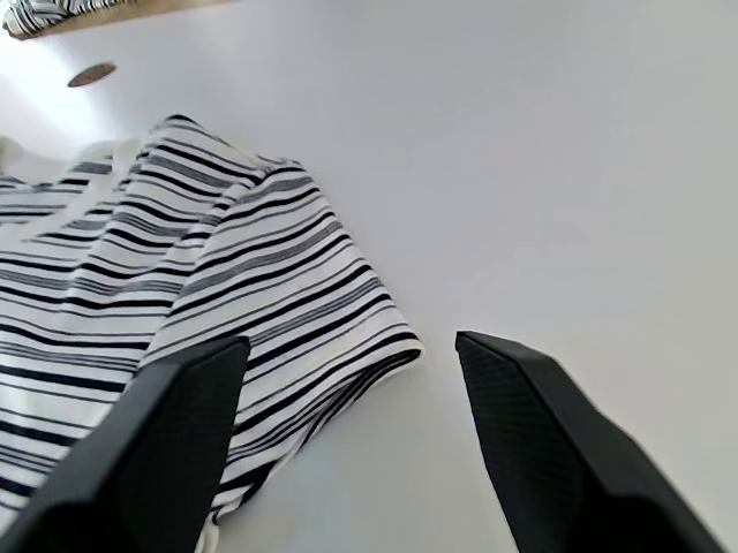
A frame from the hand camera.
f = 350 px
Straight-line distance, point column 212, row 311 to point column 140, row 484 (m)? The segment joining point column 212, row 311 and point column 140, row 484 has a length of 0.089 m.
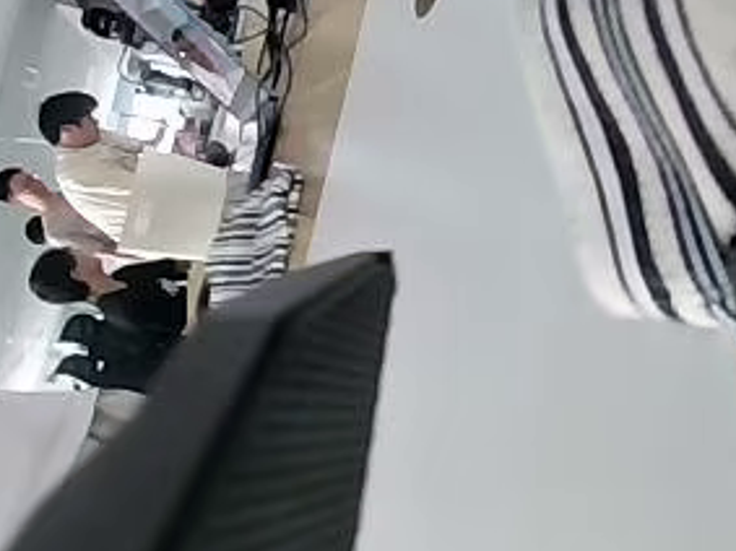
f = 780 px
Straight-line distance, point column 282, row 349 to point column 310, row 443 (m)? The segment joining point column 282, row 349 and point column 310, row 443 has a length of 0.011 m.
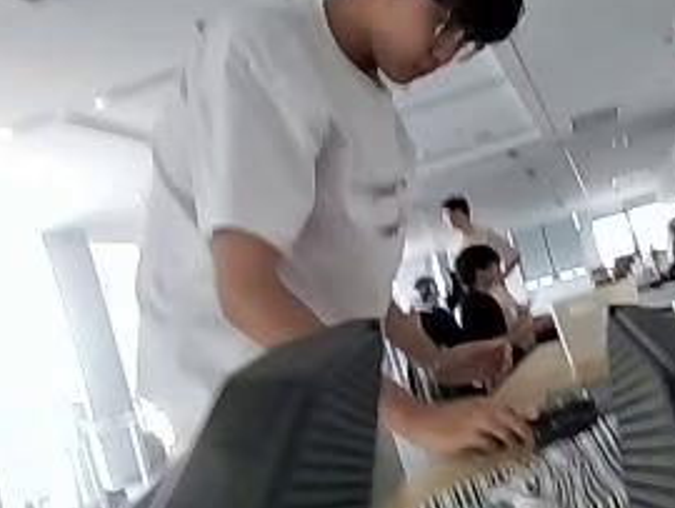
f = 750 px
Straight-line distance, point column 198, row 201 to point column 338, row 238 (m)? The segment joining point column 198, row 201 and point column 338, row 238 has a length of 0.185 m.
